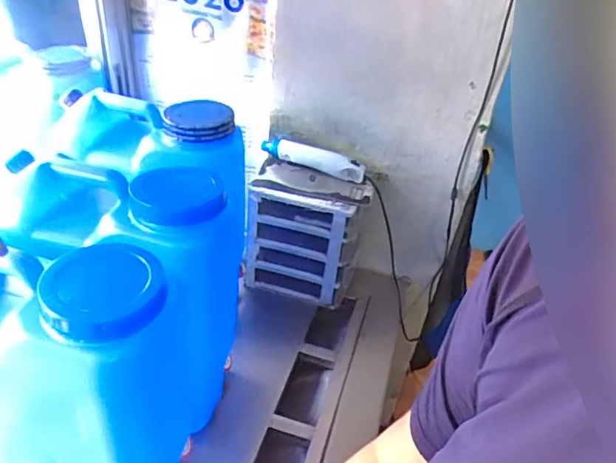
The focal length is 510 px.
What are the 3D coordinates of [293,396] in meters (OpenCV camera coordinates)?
(-0.027, 0.305, 0.947)

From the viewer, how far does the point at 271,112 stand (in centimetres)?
103.5

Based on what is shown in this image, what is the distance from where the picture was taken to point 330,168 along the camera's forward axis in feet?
3.40

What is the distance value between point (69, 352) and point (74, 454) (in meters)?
0.15

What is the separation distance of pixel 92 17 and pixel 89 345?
29.46 inches

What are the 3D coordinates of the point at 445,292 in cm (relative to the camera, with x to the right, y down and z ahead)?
(32.2, 14.3, 119.8)

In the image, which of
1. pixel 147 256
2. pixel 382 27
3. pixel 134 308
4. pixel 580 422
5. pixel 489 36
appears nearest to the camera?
pixel 580 422

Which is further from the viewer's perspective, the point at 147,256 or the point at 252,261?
the point at 252,261

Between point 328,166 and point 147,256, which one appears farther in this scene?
point 328,166

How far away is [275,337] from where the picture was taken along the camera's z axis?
112.6 cm

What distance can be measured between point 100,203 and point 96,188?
0.074 feet

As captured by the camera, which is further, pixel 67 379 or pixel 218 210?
pixel 218 210

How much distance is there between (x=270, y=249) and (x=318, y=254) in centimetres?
10.3

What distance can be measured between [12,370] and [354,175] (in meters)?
0.69

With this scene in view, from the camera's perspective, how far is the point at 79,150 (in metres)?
0.97

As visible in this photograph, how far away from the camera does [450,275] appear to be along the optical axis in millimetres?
1164

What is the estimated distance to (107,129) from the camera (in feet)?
3.06

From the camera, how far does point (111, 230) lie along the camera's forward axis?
64.1cm

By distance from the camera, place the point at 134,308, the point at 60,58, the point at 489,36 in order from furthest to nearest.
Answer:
1. the point at 60,58
2. the point at 489,36
3. the point at 134,308

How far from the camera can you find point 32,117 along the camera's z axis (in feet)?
4.05

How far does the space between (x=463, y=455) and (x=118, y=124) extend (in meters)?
0.84

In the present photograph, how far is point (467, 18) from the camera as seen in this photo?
0.85 m

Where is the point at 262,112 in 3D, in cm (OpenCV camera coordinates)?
(-9.5, -25.0, 107.0)
